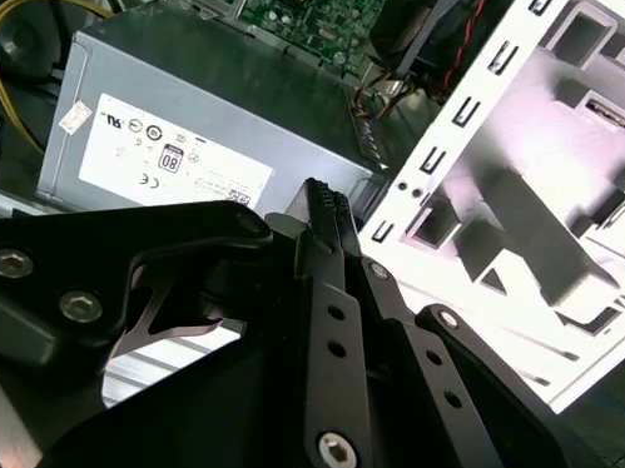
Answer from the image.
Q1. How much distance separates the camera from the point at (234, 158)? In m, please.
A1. Around 0.214 m.

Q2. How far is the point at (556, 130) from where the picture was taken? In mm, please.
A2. It's roughly 371 mm from the lens.

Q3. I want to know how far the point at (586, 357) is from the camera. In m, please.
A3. Estimated at 0.498 m.

